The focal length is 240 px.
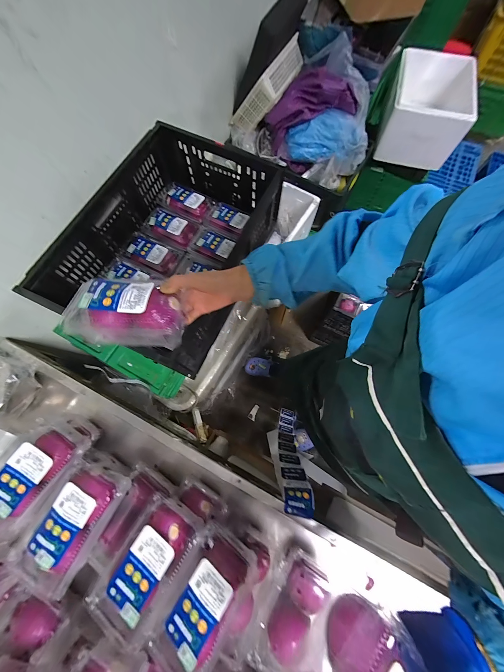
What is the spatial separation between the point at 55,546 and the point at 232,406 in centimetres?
99.0

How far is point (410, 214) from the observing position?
0.740ft

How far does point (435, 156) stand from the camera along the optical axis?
98.6cm

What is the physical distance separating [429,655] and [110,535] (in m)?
0.485

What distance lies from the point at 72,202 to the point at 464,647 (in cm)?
101.8

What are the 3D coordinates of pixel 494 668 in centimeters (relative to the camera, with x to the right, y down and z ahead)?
(26.7, 36.5, 25.8)

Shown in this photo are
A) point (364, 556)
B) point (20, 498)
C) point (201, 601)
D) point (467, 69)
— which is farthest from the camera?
point (467, 69)

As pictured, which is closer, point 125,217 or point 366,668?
point 366,668

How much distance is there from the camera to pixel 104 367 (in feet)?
2.187

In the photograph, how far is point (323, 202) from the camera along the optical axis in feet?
3.392

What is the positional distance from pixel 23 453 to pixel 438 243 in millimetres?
625

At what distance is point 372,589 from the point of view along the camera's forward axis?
0.456m

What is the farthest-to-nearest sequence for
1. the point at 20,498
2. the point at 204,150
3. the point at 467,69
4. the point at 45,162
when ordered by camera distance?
the point at 467,69
the point at 204,150
the point at 45,162
the point at 20,498

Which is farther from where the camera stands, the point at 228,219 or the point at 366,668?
the point at 228,219

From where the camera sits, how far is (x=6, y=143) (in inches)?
17.94

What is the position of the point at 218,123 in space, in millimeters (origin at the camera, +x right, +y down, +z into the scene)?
(-144, -923, 1020)

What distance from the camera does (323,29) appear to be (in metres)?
0.912

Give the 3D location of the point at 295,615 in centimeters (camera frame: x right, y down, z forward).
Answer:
(7.6, 48.9, 41.2)

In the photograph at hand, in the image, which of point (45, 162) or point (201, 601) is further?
point (45, 162)

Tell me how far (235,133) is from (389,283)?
126.6 cm

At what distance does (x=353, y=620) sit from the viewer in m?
0.254

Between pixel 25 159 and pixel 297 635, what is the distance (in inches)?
40.37

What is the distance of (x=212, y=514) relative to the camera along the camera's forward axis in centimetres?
44.6
